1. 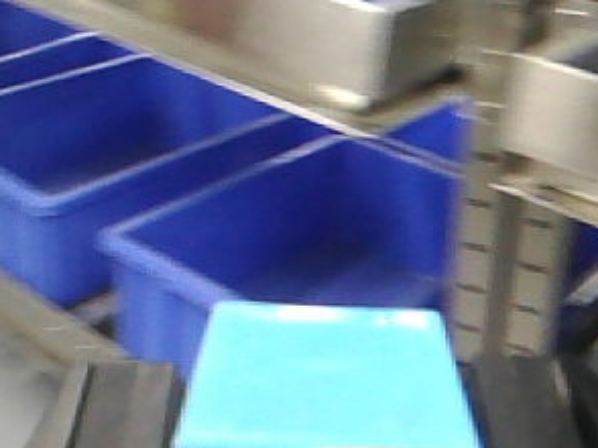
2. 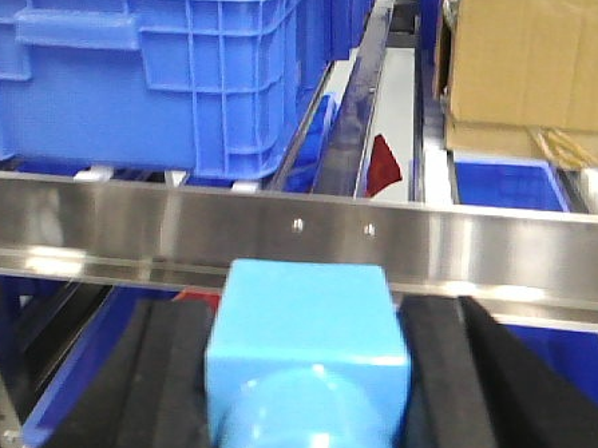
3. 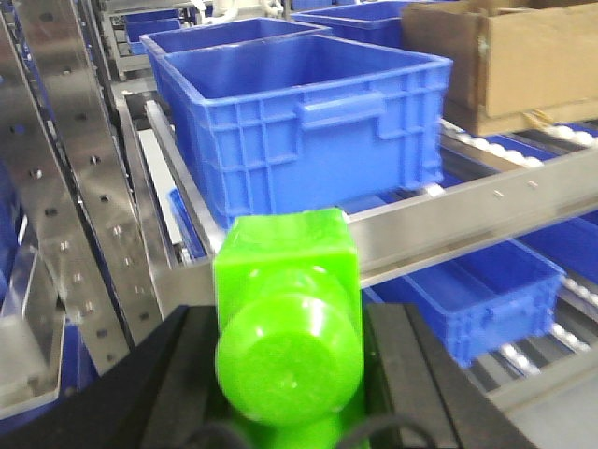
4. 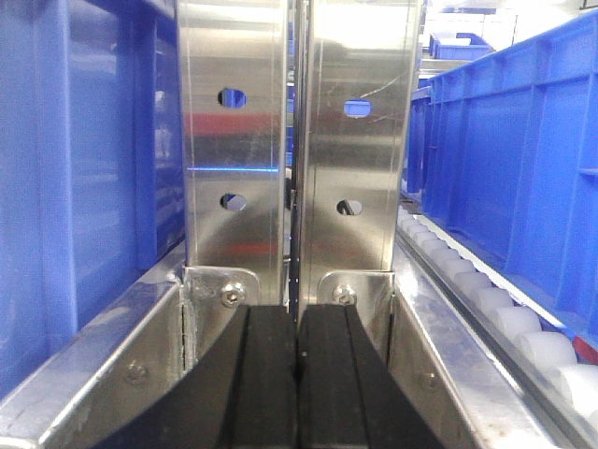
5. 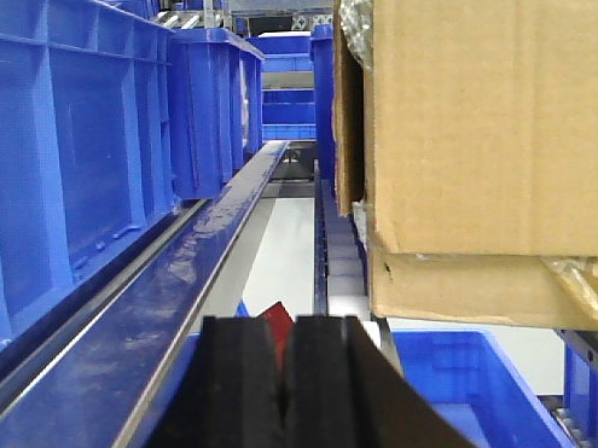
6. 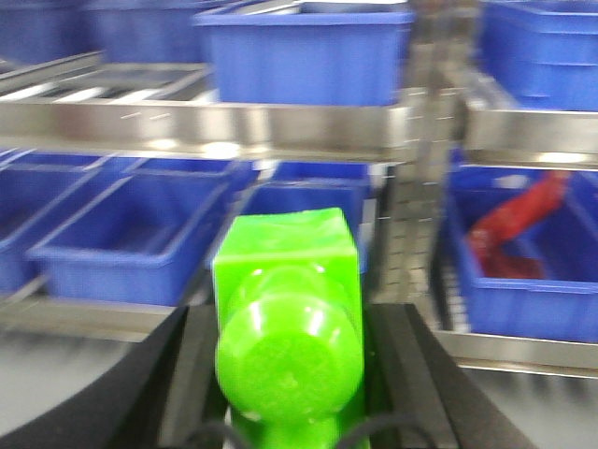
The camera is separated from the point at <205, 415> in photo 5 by 8.2 centimeters.
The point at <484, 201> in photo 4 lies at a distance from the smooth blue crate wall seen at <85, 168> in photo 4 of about 32.2 centimeters.
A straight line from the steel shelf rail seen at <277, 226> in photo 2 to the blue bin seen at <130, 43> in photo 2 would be 19.3 centimeters long.
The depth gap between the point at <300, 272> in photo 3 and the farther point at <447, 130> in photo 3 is 73.9 centimeters.
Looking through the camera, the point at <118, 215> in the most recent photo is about 127.2 centimeters away.
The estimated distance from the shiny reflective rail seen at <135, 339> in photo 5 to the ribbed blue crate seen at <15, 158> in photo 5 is 10.1 centimeters.
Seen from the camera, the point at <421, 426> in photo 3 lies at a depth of 7.1 centimeters.
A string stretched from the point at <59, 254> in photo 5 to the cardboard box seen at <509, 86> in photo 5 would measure 23.6 centimeters.
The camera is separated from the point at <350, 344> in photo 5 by 10.0 centimeters.
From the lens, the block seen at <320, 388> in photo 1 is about 10.8 centimeters away.
